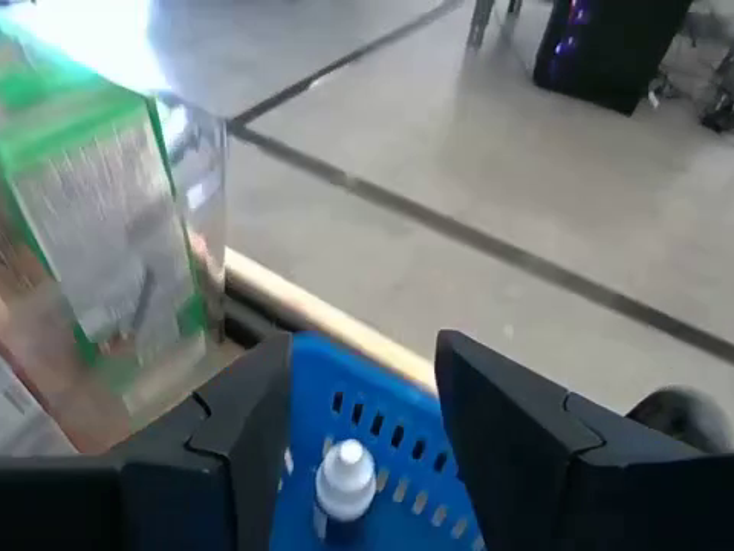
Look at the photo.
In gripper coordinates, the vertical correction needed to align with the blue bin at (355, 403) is 4.0 cm down.
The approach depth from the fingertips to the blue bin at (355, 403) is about 4.0 cm.
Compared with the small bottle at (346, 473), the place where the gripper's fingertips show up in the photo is higher.
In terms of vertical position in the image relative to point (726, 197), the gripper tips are further down.
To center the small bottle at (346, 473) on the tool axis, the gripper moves 0.5 cm left and 5.0 cm down.
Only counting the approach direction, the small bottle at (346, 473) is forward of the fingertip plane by 1.9 cm.
